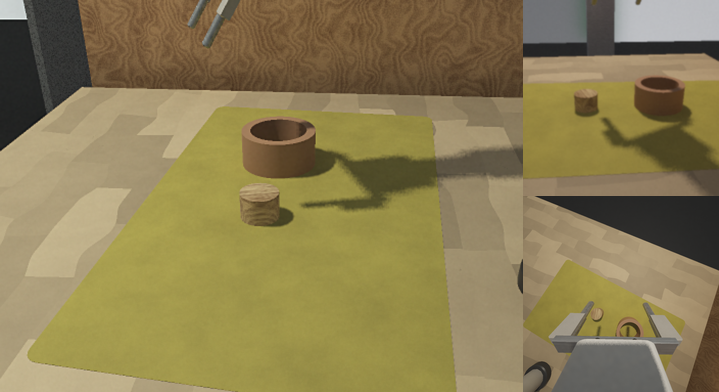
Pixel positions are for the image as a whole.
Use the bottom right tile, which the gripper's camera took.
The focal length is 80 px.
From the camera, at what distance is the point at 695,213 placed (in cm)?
129.9

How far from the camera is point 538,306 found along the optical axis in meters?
0.34

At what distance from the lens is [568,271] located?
0.36 meters

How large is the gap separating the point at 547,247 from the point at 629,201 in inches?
71.33

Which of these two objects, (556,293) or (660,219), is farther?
(660,219)

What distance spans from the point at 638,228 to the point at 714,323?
1.55 meters

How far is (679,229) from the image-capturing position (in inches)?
49.78

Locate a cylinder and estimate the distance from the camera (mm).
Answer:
[597, 313], 300 mm

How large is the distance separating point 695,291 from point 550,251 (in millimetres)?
715

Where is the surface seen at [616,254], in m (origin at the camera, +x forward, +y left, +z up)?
(0.366, 0.022, 0.191)

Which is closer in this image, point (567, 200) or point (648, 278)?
point (648, 278)

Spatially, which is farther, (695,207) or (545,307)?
(695,207)

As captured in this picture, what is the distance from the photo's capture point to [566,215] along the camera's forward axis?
399 millimetres

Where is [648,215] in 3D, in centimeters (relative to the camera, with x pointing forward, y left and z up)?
(130.6, -48.8, 136.9)

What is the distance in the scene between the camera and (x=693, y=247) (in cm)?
121.9

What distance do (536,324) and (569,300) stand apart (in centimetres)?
17.2

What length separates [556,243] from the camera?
37.8 cm

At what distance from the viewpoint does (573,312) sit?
0.33 metres
